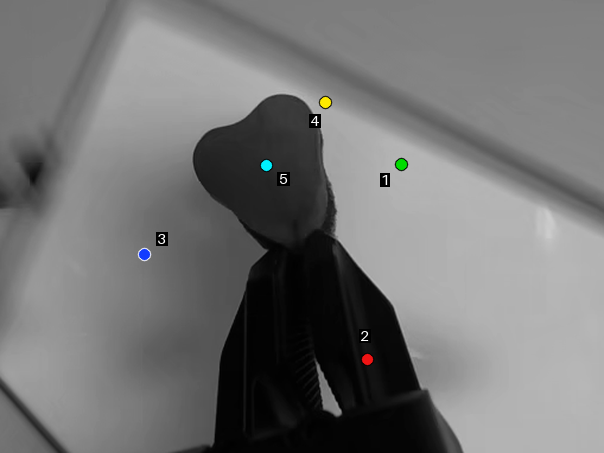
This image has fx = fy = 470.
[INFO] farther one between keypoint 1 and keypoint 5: keypoint 1
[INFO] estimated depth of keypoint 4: 21.2 cm
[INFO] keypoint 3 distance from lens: 22.8 cm
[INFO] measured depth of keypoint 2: 8.2 cm
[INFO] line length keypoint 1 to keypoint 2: 13.8 cm
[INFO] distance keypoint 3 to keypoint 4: 11.4 cm
